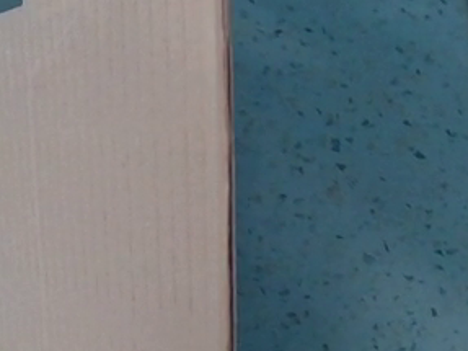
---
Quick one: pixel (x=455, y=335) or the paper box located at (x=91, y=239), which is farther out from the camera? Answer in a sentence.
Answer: The farther one is pixel (x=455, y=335).
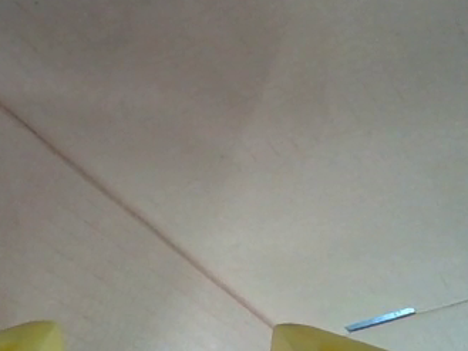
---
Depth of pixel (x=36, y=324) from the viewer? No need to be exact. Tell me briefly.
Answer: Somewhere near 3 inches.
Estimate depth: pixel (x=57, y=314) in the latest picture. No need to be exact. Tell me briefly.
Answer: Somewhere near 4 inches.
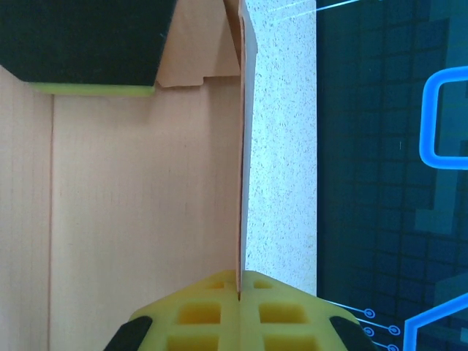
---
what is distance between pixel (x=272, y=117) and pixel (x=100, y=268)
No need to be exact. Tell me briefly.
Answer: Roughly 10 inches.
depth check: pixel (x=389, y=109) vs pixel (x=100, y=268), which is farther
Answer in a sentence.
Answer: Pixel (x=389, y=109) sits farther back.
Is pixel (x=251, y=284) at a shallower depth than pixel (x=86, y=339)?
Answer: Yes
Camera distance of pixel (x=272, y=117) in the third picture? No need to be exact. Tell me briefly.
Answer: 13 inches from the camera.
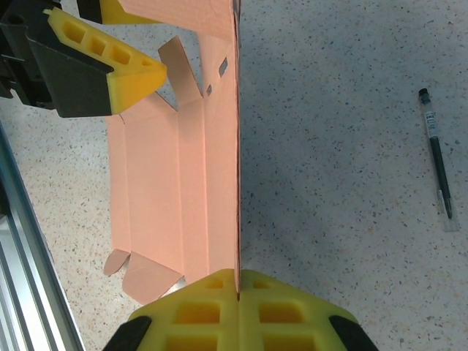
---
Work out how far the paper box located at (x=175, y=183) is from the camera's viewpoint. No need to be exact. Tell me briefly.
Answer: Estimated at 10 inches.
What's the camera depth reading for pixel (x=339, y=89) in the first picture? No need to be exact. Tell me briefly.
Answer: Roughly 9 inches.
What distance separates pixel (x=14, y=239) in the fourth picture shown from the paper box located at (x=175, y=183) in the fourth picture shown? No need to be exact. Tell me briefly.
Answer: Straight line: 11 inches.
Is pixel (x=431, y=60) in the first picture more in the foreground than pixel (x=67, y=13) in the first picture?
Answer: No
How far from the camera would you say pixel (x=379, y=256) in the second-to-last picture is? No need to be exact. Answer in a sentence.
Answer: Pixel (x=379, y=256) in the second-to-last picture sits about 18 inches away.
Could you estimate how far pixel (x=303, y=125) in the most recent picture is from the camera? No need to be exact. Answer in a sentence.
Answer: I'd estimate 12 inches.
